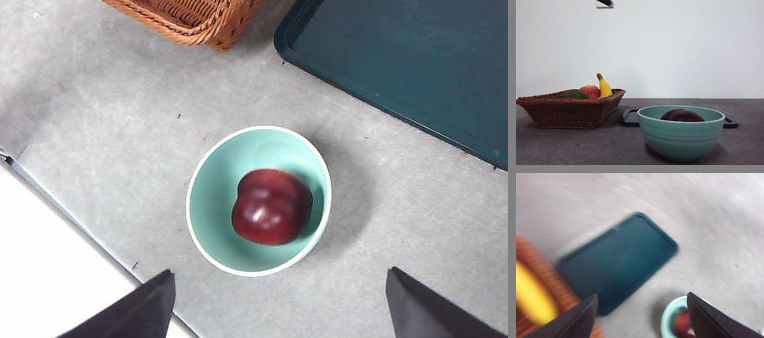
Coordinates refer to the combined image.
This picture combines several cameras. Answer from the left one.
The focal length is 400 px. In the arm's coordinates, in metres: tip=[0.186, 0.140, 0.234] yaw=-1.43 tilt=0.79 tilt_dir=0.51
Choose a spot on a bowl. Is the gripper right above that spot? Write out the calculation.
Bowl: at (209, 196)
Going straight down, the gripper lands at: (372, 314)
Gap right in the image ≈ -0.129 m
Gap up in the image ≈ 0.097 m
Image right, in the arm's axes = (cos(yaw), sin(yaw)) = (cos(-1.43), sin(-1.43)) = (0.140, -0.990)
Image up, in the arm's axes = (-sin(yaw), cos(yaw)) = (0.990, 0.140)
Move = gap right × image right + gap up × image up = -0.129 × (0.140, -0.990) + 0.097 × (0.990, 0.140) = (0.078, 0.141) m
New position = tip + move = (0.186, 0.140) + (0.078, 0.141) = (0.264, 0.281) m
Length of the move = √(0.078² + 0.141²) = 0.161 m
Lined up (within 0.02 m)? 0.161 ≥ 0.02, so no
